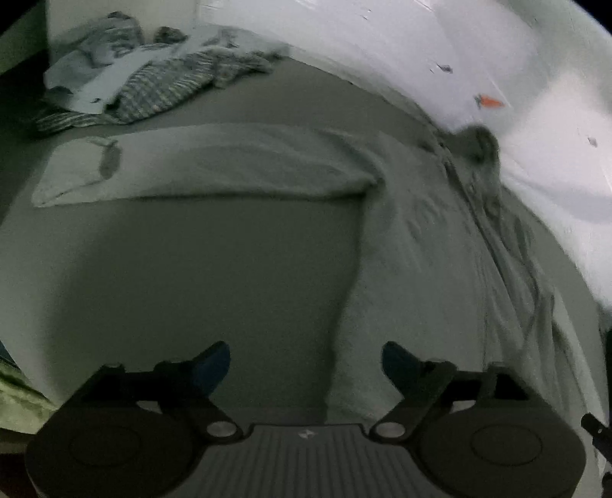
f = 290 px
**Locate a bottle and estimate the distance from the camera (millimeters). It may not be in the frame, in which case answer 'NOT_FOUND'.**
NOT_FOUND

**At which pixel can you see the hoodie, and how far away, in millimeters? It may not be in the frame, in which case answer 'NOT_FOUND'.**
(421, 238), 342 mm

**Where along the depth axis is the point at (242, 149), counting from the camera? A rough figure will do.**
The point at (242, 149) sits about 320 mm away.

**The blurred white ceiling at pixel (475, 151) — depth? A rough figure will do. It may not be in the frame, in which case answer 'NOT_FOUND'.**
NOT_FOUND

